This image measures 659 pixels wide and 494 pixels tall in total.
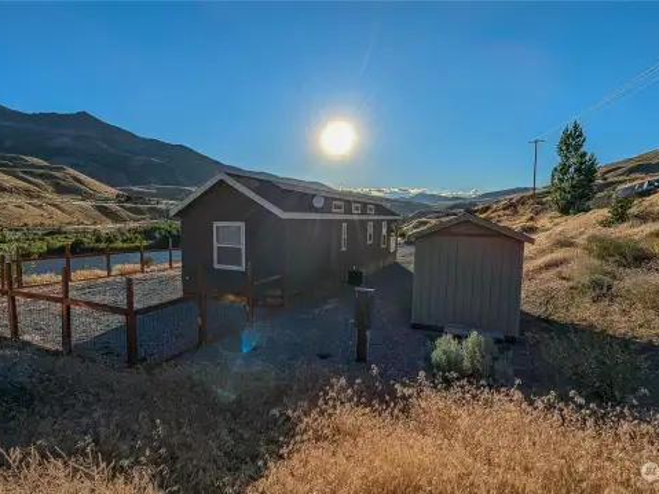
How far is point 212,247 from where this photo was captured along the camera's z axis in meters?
11.8

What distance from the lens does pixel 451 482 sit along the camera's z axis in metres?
3.04

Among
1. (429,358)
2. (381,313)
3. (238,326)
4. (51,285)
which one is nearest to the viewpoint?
(429,358)

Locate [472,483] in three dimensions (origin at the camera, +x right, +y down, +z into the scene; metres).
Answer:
(1.10, 1.86, 3.10)

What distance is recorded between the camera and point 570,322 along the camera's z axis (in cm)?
988

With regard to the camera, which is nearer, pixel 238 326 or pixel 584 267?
pixel 238 326

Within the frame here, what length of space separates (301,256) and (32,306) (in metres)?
7.99

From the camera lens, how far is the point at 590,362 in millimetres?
6061

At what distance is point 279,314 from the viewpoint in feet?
34.7

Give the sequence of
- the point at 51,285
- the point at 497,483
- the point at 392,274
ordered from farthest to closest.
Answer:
1. the point at 392,274
2. the point at 51,285
3. the point at 497,483

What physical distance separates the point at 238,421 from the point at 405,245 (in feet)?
109

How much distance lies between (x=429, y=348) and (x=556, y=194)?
4106cm

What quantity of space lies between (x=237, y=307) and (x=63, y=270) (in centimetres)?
548

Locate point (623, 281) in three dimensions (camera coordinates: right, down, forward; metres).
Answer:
(8.27, 0.98, 11.63)

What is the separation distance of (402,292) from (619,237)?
30.5 feet

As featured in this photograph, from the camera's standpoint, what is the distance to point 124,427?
4103 mm

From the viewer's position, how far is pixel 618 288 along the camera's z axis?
1126cm

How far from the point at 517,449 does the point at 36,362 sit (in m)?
6.64

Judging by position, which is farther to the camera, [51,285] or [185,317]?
[51,285]

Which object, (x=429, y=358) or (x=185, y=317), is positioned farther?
(x=185, y=317)

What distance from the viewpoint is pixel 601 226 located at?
2149cm

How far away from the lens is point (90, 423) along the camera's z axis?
13.6 ft

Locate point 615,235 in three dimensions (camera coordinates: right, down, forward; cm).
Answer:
(1189, -45, 1716)
